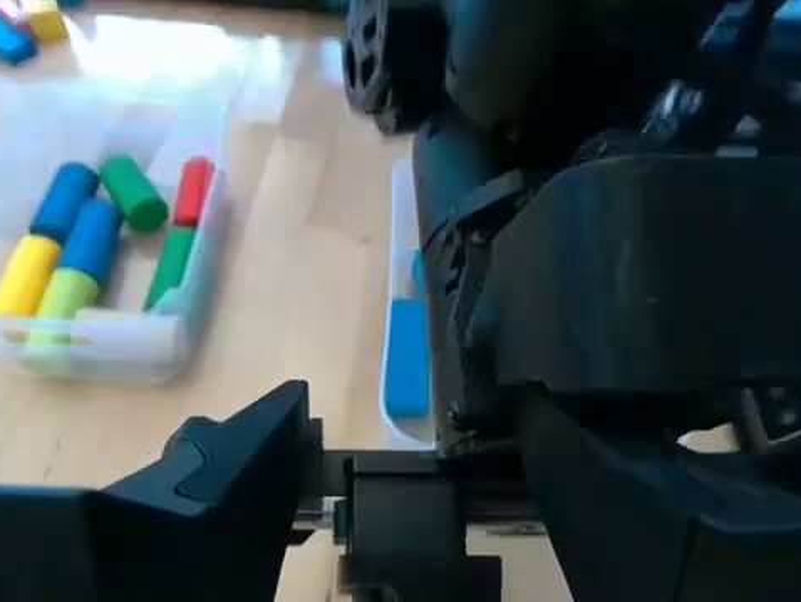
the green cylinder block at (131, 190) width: 3.0 cm.
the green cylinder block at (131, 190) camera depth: 40.8 cm.
